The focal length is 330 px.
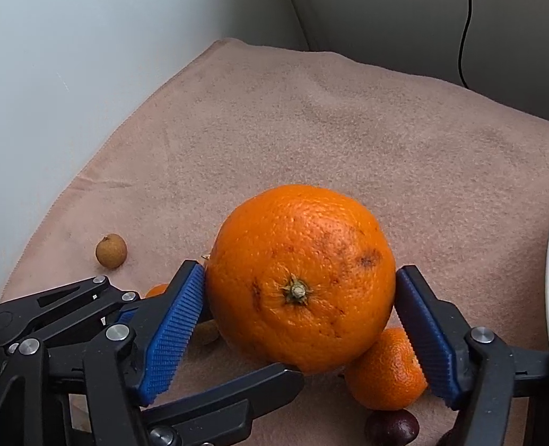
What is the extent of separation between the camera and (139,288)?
0.716 ft

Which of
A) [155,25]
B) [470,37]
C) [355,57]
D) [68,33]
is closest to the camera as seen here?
[68,33]

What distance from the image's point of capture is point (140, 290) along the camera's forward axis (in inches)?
8.54

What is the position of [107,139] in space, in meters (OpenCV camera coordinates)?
(-0.190, -0.089, 0.327)

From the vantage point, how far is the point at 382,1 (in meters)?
0.31

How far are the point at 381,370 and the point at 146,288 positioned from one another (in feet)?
0.55

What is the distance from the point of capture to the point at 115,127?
12.87 inches

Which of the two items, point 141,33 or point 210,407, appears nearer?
point 210,407

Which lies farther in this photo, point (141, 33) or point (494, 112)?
point (141, 33)

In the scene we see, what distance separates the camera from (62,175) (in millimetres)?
303

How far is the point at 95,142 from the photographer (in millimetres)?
317

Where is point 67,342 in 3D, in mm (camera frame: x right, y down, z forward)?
(-90, 55, 115)

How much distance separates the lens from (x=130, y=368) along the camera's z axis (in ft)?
0.23

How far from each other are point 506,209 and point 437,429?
0.12 meters

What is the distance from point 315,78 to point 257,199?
7.10 inches

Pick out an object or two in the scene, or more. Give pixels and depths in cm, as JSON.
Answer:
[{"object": "dark cherry", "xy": [391, 429], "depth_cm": 11.1}, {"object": "big orange", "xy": [300, 275], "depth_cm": 9.8}, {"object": "mandarin", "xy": [388, 371], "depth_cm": 11.2}]

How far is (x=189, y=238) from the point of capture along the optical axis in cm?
22.3

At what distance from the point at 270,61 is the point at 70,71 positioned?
209mm
